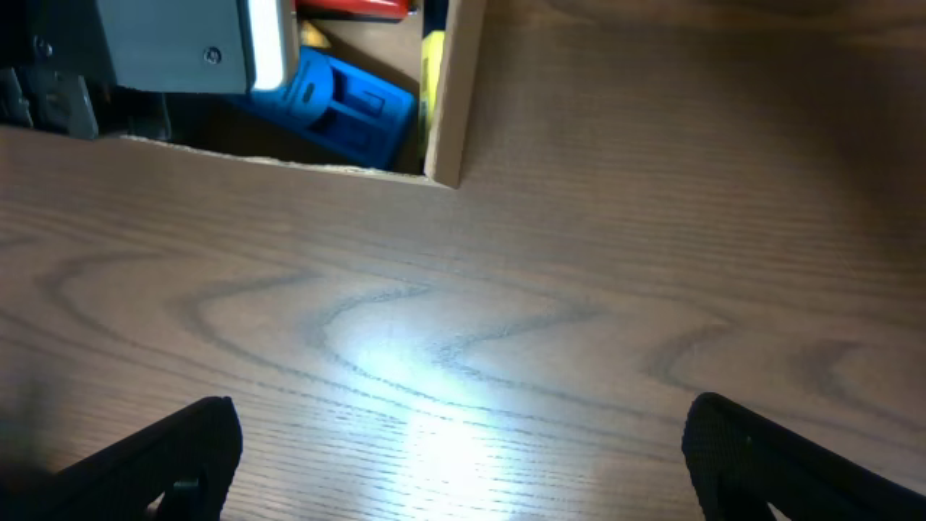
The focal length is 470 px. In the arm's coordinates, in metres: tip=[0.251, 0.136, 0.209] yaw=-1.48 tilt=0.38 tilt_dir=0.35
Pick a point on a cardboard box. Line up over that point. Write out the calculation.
Cardboard box: at (378, 45)
Where the gripper would land: (494, 291)
Offset right in the picture ≈ -0.077 m
Offset up in the picture ≈ 0.162 m
Picture right, in the arm's axes = (cos(yaw), sin(yaw)) = (cos(-1.48), sin(-1.48)) = (0.091, -0.996)
Picture up, in the arm's axes = (-sin(yaw), cos(yaw)) = (0.996, 0.091)
Move = offset right · picture right + offset up · picture up = -0.077 · (0.091, -0.996) + 0.162 · (0.996, 0.091) = (0.154, 0.091) m
Goal = tip + move = (0.251, 0.136) + (0.154, 0.091) = (0.405, 0.227) m
Distance to move = √(0.154² + 0.091²) = 0.179 m
Already lined up (within 0.02 m)? 0.179 ≥ 0.02, so no
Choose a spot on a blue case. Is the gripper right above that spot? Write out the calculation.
Blue case: at (349, 110)
Where the gripper would land: (494, 291)
Offset right in the picture ≈ -0.089 m
Offset up in the picture ≈ 0.114 m
Picture right, in the arm's axes = (cos(yaw), sin(yaw)) = (cos(-1.48), sin(-1.48)) = (0.091, -0.996)
Picture up, in the arm's axes = (-sin(yaw), cos(yaw)) = (0.996, 0.091)
Move = offset right · picture right + offset up · picture up = -0.089 · (0.091, -0.996) + 0.114 · (0.996, 0.091) = (0.105, 0.099) m
Goal = tip + move = (0.251, 0.136) + (0.105, 0.099) = (0.356, 0.235) m
Distance to move = √(0.105² + 0.099²) = 0.144 m
Lined up (within 0.02 m)? 0.144 ≥ 0.02, so no
